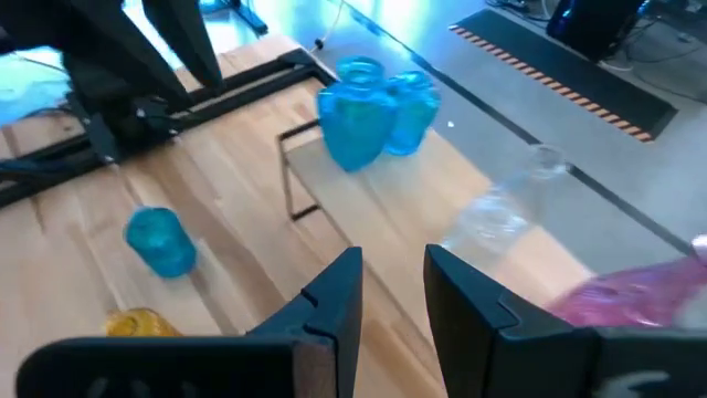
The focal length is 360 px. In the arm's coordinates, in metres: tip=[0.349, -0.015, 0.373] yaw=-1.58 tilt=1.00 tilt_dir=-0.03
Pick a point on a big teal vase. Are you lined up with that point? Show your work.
Big teal vase: pixel (355, 103)
Going straight down, the gripper lands: below the image
Offset right in the image ≈ -0.012 m
Offset up in the image ≈ 0.242 m
Image right, in the arm's axes = (cos(yaw), sin(yaw)) = (cos(-1.58), sin(-1.58)) = (-0.009, -1.000)
Image up, in the arm's axes = (-sin(yaw), cos(yaw)) = (1.000, -0.009)
Move = offset right × image right + offset up × image up = -0.012 × (-0.009, -1.000) + 0.242 × (1.000, -0.009) = (0.242, 0.010) m
Target = tip + move = (0.349, -0.015) + (0.242, 0.010) = (0.591, -0.005) m
Distance to move = √(0.242² + 0.010²) = 0.242 m
Lined up (within 0.02 m)? 0.242 ≥ 0.02, so no
